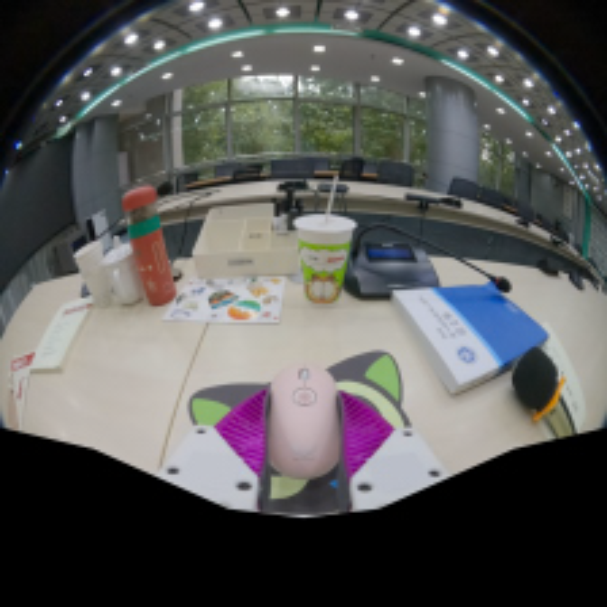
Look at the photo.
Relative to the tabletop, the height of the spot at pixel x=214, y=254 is 2.0 in.
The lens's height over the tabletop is 9.1 in.
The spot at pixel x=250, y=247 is 2.1 in above the tabletop.
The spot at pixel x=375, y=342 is 0.0 in above the tabletop.
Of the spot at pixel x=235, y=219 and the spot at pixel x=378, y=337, the spot at pixel x=378, y=337 is lower.
